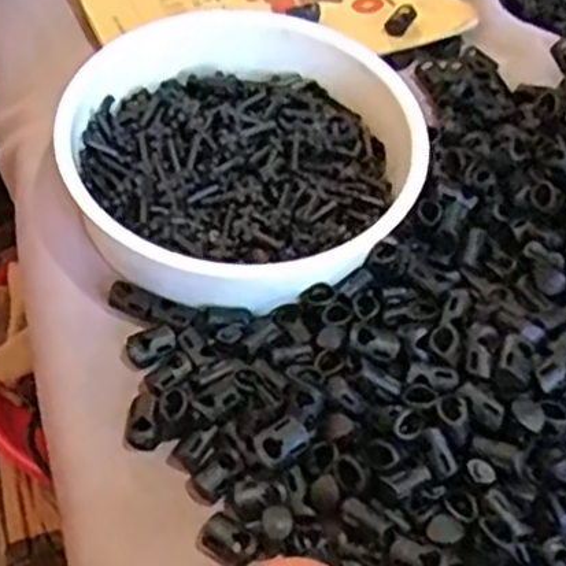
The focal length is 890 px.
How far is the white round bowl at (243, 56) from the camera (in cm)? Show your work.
Edge pixels: (55, 160), (429, 160)
True size ≈ 17.8 cm
Apparent size = 429 - 55 = 374 px
Distance = focal length · true size / apparent size = 890 · 17.8 / 374 = 42.4 cm
